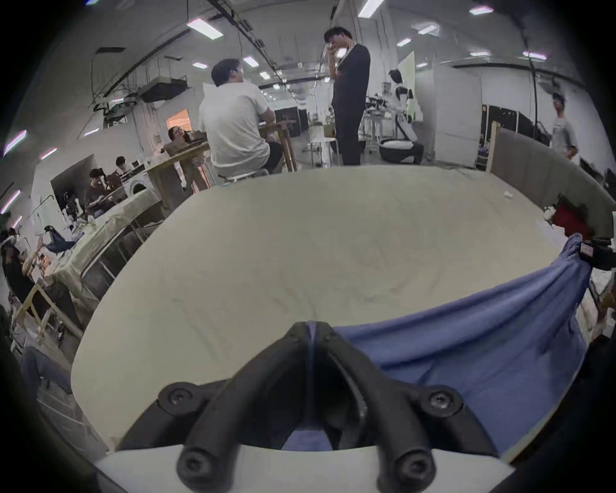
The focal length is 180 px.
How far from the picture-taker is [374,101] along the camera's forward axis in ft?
6.488

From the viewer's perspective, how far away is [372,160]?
8.837 ft

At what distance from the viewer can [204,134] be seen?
1.485 meters

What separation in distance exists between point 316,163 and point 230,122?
1901 millimetres

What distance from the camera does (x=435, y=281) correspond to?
0.291 m

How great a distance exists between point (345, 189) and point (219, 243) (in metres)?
0.475

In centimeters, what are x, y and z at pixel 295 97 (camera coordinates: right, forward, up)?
(-50.7, 548.4, 573.8)

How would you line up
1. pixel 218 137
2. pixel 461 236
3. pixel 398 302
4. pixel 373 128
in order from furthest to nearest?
pixel 373 128 > pixel 218 137 > pixel 461 236 > pixel 398 302

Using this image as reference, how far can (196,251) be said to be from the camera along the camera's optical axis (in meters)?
0.472

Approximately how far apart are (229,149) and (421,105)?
343.5cm

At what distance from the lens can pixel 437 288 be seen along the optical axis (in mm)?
280

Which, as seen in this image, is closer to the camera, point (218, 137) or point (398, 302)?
point (398, 302)

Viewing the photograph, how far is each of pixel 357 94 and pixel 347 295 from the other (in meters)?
1.578

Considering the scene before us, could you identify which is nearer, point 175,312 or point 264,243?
point 175,312

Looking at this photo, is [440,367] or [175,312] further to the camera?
[175,312]

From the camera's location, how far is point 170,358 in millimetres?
225

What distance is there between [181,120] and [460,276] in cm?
795.3

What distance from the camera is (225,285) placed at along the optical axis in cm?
35.5

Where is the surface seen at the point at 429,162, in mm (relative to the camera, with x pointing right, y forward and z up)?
(2120, 2538, 1493)

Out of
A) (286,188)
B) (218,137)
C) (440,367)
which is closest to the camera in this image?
(440,367)

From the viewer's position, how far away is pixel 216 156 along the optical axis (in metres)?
1.052

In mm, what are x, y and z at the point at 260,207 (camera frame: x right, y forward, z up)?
(-169, 622, 140)

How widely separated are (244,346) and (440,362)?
282mm
